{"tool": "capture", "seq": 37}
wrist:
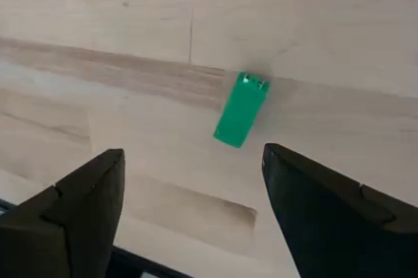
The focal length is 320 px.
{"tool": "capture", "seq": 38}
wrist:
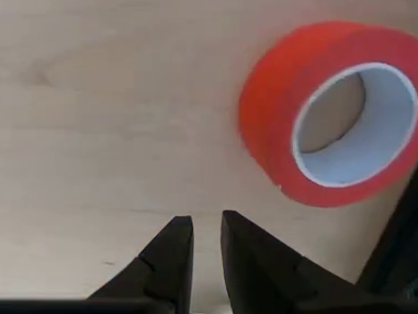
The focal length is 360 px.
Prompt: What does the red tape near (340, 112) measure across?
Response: approx. 64mm

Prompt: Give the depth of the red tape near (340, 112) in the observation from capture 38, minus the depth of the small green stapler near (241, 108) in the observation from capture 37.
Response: -23mm

